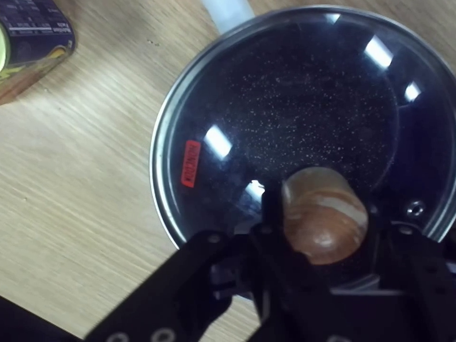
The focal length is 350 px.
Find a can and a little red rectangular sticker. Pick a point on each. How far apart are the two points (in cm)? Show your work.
Can: at (13, 41), depth ≈ 17.7 cm
Little red rectangular sticker: at (192, 145), depth ≈ 17.9 cm
Gap in the image plane ≈ 10.4 cm
Depth gap = 17.9 − 17.7 = 0.2 cm
Straight-line distance = √(gap in the image plane² + depth gap²) = √(10.4² + 0.2²) = 10.4 cm
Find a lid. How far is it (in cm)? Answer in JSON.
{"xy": [321, 89], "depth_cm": 17.7}
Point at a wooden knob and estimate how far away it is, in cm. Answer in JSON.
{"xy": [325, 212], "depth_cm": 14.0}
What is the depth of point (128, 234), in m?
0.309
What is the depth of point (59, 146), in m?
0.276
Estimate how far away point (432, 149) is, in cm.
18.2
